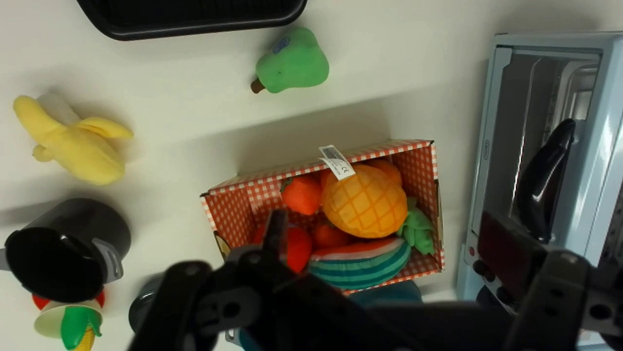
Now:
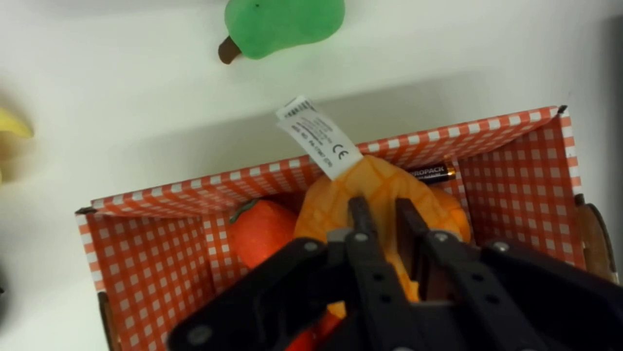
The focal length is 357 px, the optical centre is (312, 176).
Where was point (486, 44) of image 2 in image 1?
[410, 77]
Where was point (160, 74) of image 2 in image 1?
[212, 97]
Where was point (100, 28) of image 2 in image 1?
[170, 68]
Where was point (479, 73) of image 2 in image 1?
[405, 94]
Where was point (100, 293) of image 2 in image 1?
[214, 231]
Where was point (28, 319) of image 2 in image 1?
[142, 239]
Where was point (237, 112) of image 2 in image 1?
[262, 119]
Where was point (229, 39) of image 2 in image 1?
[259, 80]
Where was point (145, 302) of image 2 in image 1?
[230, 232]
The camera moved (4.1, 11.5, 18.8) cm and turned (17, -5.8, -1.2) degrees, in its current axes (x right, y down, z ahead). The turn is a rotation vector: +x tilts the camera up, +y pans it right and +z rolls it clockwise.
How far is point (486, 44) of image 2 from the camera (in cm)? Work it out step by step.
Same point in image 1: (410, 77)
Lens distortion: small
Without the rotation = (410, 77) rotated by (-17, 5.8, 1.2) degrees = (447, 186)
Parallax in y = 186 - 44 = 142 px
Pixels from centre = 186 - 176 = 10 px
Depth = (focal length * move down - pixels from centre * move ahead) / parallax = (357 * 11.5 - 10 * 18.8) / 142 = (4105.5 - 188) / 142 = 3917.5 / 142 = 27.6 cm
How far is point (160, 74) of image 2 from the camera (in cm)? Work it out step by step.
Same point in image 1: (212, 97)
Lens distortion: small
Without the rotation = (212, 97) rotated by (-17, 5.8, 1.2) degrees = (252, 203)
Parallax in y = 203 - 74 = 129 px
Pixels from centre = 203 - 176 = 27 px
Depth = (focal length * move down - pixels from centre * move ahead) / parallax = (357 * 11.5 - 27 * 18.8) / 129 = (4105.5 - 507.6) / 129 = 3597.9 / 129 = 27.9 cm
